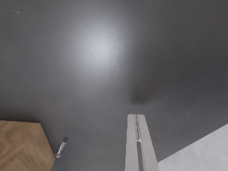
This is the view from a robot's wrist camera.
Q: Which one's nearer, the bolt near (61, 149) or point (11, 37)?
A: Point (11, 37).
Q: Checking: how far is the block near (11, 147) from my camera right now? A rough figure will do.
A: It's 14 cm away.
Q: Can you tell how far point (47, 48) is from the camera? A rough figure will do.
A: Roughly 11 cm from the viewpoint.
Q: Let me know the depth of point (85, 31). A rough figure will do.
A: I'd say 10 cm.
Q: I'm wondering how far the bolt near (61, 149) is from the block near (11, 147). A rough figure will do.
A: Straight line: 6 cm.
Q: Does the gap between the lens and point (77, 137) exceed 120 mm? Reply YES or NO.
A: YES
